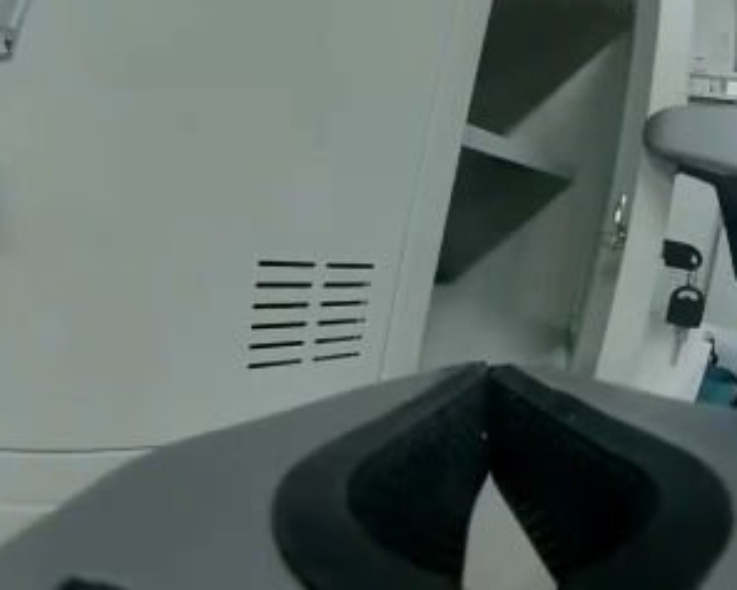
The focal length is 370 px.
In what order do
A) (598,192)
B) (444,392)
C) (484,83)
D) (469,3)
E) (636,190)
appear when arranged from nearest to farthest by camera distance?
(444,392) < (636,190) < (469,3) < (598,192) < (484,83)

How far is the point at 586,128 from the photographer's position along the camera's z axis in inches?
14.91

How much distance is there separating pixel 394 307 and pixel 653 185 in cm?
16.9

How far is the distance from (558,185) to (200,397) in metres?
0.44

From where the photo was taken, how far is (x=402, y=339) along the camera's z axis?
10.03 inches

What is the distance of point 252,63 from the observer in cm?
15.1

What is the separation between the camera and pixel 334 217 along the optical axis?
20.0cm

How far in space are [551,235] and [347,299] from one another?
0.34 meters

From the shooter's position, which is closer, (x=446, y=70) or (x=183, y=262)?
(x=183, y=262)

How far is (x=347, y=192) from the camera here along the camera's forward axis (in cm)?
19.8

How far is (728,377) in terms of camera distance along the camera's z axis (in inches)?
42.13

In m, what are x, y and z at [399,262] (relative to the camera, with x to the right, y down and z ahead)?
(0.018, -0.019, 0.233)

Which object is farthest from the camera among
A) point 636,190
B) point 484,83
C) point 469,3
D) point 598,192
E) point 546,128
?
point 484,83

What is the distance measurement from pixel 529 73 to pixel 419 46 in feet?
1.20

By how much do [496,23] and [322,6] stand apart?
0.48m

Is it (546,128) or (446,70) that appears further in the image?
(546,128)

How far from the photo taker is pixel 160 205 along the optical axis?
0.518ft

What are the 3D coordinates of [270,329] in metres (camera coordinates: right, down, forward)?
(-0.050, 0.018, 0.205)

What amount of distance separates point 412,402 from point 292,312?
0.12 m

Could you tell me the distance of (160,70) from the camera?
0.446 ft

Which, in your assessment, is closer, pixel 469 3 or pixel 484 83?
pixel 469 3

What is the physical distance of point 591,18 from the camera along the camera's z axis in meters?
0.34

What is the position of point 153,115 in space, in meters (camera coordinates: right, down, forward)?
(-0.092, -0.066, 0.142)
